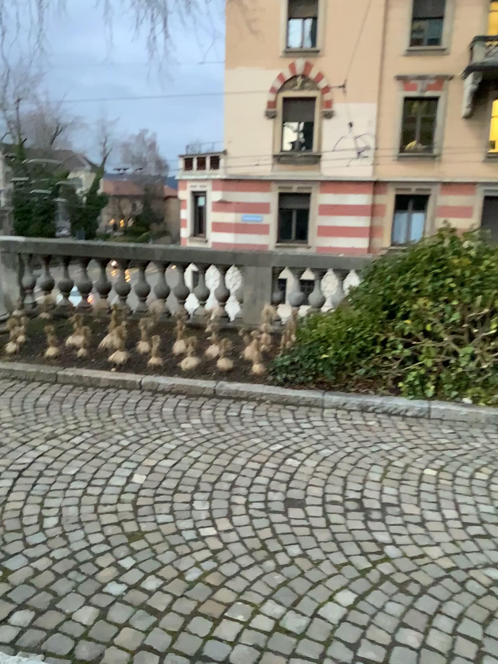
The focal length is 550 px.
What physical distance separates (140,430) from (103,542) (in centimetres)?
137

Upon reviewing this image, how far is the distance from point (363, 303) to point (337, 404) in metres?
0.93

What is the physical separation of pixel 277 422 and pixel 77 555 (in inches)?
78.4

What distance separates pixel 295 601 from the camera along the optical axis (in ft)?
7.50

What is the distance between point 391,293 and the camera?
4.80 meters

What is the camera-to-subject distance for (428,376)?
15.4 feet

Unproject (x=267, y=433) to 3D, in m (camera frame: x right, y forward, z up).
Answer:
(0.14, 4.02, -0.80)

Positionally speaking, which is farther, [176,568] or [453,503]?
[453,503]

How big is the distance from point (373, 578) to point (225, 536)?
73 cm

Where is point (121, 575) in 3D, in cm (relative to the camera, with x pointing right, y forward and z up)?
(-55, 240, -110)

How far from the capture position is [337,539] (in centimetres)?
274

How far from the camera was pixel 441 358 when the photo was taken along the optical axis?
4.66m

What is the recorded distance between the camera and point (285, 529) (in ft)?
9.22

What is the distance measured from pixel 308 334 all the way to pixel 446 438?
1.47 metres

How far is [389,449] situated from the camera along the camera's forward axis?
3811 mm

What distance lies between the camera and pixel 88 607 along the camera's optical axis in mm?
2209

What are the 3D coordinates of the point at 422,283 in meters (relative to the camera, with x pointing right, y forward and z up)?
(1.49, 4.68, 0.36)

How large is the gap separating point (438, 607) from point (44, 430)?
280 cm

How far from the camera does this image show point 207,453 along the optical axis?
3.66 metres
